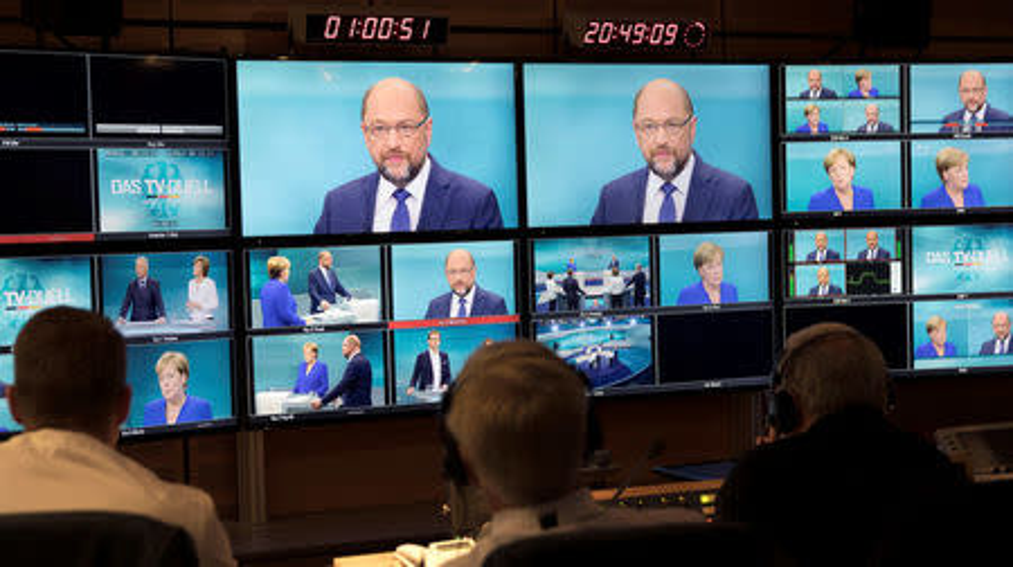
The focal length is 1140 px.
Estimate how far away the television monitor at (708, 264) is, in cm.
405.5
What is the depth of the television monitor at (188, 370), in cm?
353.1
